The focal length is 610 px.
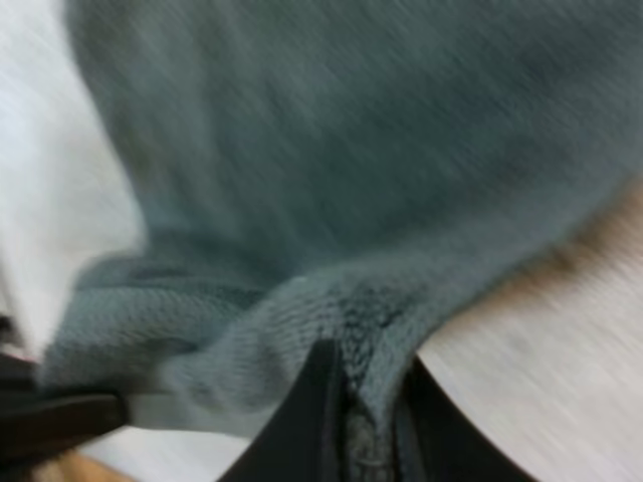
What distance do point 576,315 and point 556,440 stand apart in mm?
46

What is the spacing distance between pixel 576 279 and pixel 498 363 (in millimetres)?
48

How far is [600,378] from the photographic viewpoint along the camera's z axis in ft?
0.609

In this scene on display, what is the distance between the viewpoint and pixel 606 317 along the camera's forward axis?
17.9 cm

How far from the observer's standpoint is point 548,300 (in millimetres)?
189

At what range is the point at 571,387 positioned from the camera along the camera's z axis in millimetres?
193

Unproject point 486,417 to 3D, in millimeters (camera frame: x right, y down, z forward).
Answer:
(56, 59, 219)

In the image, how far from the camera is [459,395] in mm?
223

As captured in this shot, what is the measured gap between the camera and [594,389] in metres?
0.188

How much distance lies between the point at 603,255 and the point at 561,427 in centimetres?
6.5

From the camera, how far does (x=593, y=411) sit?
190 millimetres

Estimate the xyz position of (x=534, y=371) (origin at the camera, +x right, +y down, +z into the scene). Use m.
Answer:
(0.067, 0.039, 0.200)

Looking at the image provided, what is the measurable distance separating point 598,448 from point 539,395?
0.90 inches

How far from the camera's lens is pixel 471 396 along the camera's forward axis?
22.1 centimetres

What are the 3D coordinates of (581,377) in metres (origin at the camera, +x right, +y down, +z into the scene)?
(0.078, 0.039, 0.190)

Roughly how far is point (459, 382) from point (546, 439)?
3.4cm

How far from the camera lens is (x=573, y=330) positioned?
0.188 metres
